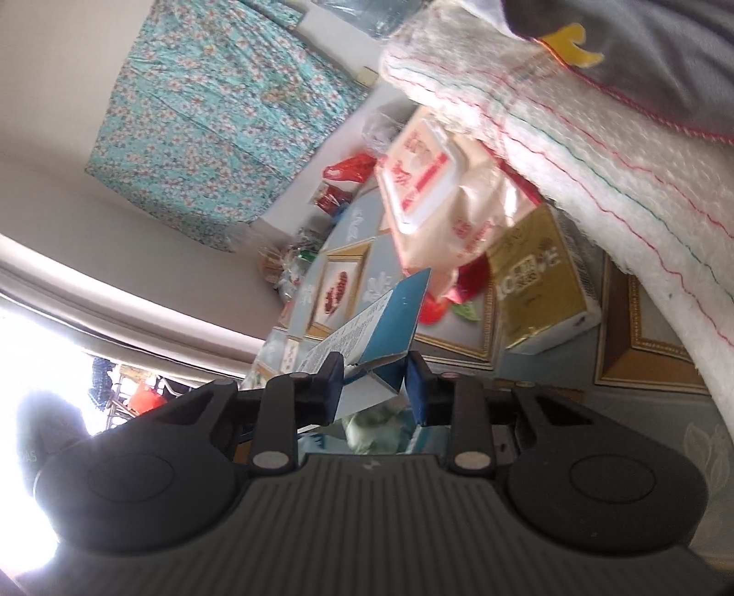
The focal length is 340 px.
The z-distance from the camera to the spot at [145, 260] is 5.0 feet.
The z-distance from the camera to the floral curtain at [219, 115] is 4.7 feet.
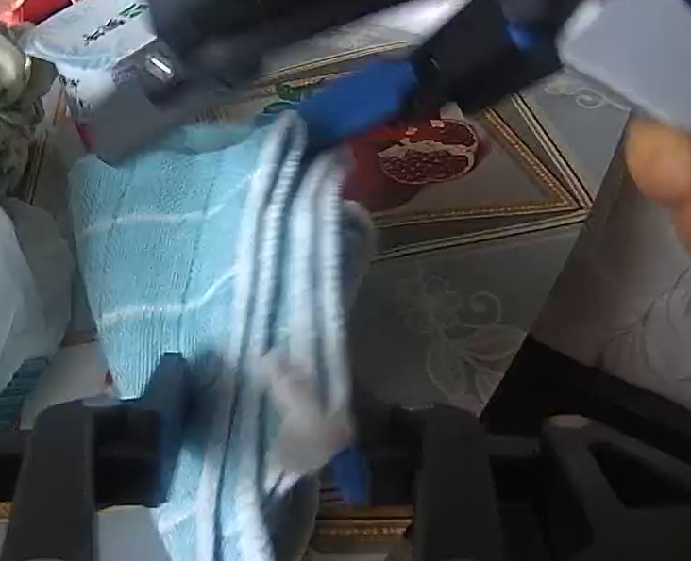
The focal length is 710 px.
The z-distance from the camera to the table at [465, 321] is 0.8 feet.
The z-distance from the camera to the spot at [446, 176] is 0.9 feet.
